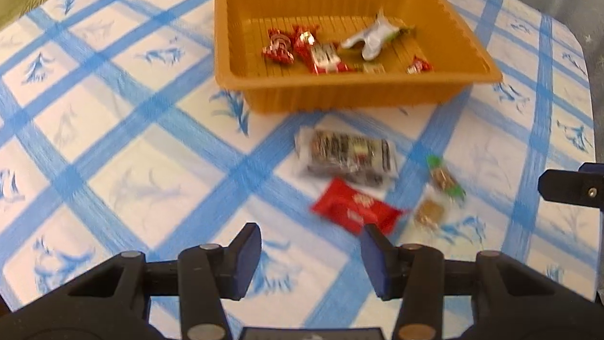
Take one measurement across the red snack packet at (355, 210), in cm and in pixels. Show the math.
Real span: about 3.1 cm
Edge pixels: (346, 229), (365, 193)
Span in pixels = sqrt((365 - 346)^2 + (229 - 193)^2) = 41 px
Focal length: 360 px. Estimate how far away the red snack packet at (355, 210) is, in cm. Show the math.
Depth = focal length * real span / span in pixels = 360 * 3.1 / 41 = 27.2 cm
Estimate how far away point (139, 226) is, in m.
0.25
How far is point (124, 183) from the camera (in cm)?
27.0
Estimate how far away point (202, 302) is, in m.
0.07
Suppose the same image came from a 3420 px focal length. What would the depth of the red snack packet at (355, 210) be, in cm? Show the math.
Depth = focal length * real span / span in pixels = 3420 * 3.1 / 41 = 258.6 cm
